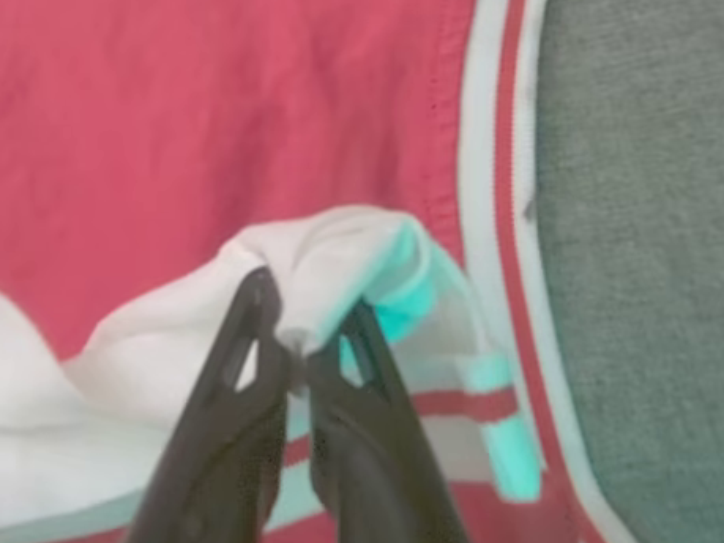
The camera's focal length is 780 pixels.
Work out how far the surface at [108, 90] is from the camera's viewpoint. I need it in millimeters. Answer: 191 millimetres.
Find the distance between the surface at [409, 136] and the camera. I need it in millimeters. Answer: 172 millimetres.
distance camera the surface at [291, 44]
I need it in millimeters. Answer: 182 millimetres.
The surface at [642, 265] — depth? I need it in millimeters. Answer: 160 millimetres.
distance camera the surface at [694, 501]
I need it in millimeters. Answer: 152 millimetres.
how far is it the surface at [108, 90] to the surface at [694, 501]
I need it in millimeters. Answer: 158 millimetres.
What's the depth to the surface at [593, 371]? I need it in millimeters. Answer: 159 millimetres.
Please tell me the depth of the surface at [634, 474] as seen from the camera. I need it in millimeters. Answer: 155 millimetres.
